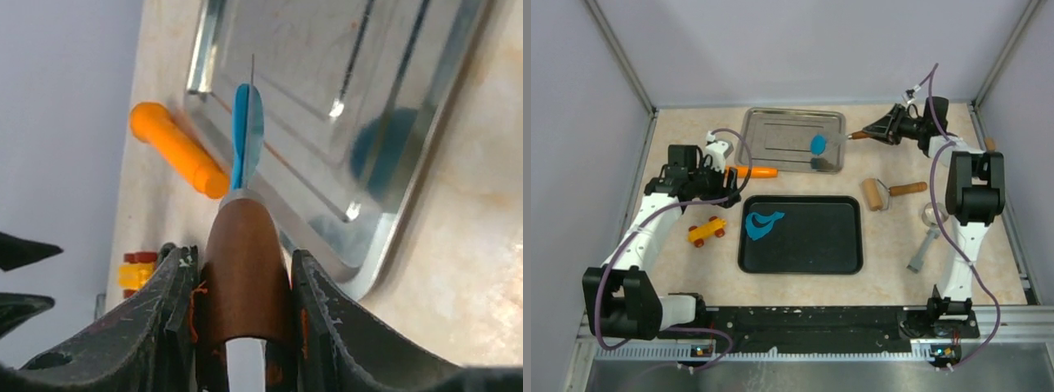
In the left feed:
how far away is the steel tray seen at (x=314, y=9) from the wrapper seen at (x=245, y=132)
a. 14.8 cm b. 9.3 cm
a. 14.8 cm
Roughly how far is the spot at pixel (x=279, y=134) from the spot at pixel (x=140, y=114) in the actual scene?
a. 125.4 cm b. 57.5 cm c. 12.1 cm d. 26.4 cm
d. 26.4 cm
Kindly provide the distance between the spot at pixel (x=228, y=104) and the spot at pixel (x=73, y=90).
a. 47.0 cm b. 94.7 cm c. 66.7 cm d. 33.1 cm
a. 47.0 cm
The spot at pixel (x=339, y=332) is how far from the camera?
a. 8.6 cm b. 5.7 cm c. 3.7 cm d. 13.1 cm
a. 8.6 cm
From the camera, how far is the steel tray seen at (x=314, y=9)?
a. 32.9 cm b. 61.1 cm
a. 32.9 cm
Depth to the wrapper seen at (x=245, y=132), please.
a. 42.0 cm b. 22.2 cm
b. 22.2 cm
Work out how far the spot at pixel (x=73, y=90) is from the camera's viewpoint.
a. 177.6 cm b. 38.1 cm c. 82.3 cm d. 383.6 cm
c. 82.3 cm
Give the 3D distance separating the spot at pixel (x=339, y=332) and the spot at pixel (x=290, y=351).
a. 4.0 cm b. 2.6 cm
a. 4.0 cm
